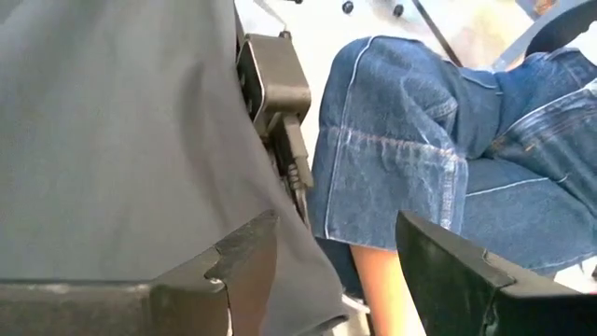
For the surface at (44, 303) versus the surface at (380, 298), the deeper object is the surface at (380, 298).
